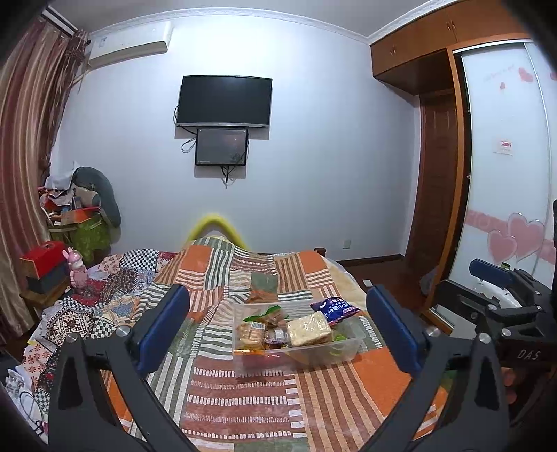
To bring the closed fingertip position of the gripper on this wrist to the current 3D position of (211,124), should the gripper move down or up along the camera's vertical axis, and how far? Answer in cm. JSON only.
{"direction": "up", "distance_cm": 79.7}

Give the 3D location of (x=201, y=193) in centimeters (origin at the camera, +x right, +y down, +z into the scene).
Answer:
(-62.3, -25.1, 163.1)

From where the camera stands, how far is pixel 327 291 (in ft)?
2.506

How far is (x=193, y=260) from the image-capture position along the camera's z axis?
0.853 m

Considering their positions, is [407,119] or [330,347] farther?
[407,119]

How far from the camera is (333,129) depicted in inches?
68.59

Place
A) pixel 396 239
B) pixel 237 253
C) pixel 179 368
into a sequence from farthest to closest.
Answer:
pixel 396 239, pixel 237 253, pixel 179 368

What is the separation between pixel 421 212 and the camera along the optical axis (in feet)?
6.550

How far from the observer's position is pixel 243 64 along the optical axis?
55.33 inches

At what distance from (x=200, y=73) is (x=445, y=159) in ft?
7.877

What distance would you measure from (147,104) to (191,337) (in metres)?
1.773

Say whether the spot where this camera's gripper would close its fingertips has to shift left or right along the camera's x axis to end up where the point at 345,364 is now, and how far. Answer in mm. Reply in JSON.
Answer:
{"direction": "right", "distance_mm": 137}

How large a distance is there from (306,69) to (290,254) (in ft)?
5.304

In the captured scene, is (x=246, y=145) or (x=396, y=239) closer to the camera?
(x=246, y=145)

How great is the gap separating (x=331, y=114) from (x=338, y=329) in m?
1.796

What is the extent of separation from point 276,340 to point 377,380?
0.730 ft

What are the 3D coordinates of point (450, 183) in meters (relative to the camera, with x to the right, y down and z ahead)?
(1.664, -0.407, 1.553)

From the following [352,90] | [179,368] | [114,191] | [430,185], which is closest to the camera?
[179,368]

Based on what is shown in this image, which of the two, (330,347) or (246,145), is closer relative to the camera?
(330,347)

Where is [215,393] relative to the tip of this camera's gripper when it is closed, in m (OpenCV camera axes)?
(-0.114, 0.267, 0.153)

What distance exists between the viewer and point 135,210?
1508 mm

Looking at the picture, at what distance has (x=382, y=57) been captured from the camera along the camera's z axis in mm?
1458

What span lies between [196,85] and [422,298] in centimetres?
261.8

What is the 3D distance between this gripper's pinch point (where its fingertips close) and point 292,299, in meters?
0.649

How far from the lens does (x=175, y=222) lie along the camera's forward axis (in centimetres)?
163.1

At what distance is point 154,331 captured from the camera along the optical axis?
68 millimetres

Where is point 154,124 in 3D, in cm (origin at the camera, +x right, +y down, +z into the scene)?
(-101.1, -81.3, 137.2)
